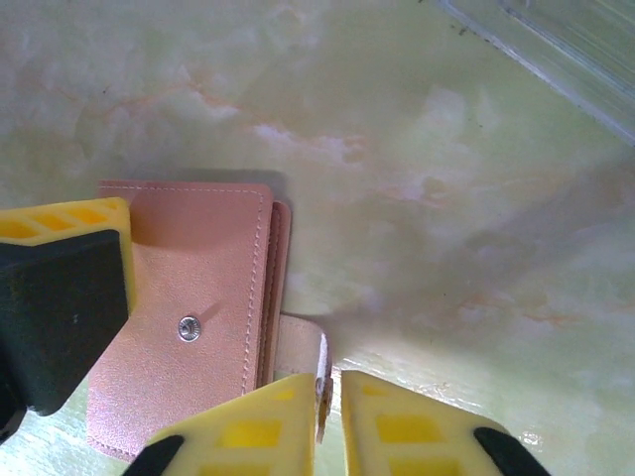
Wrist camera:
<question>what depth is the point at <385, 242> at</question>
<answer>131 mm.</answer>
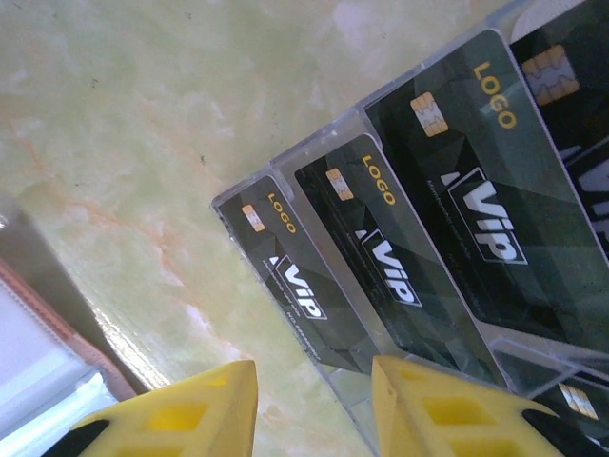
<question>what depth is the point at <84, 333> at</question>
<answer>163 mm.</answer>
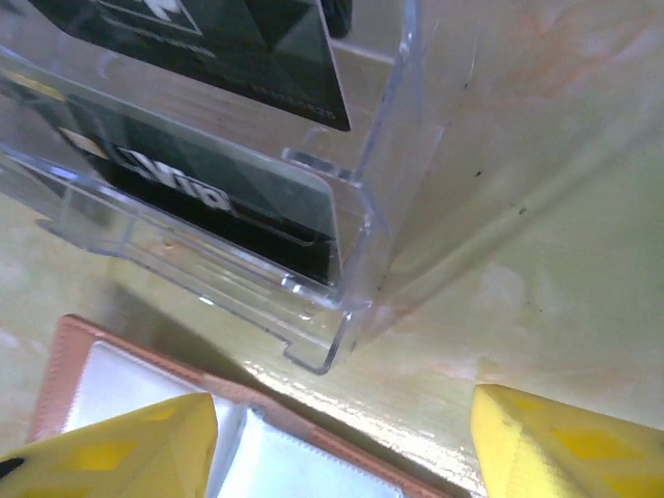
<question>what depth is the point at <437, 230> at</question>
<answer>128 mm.</answer>
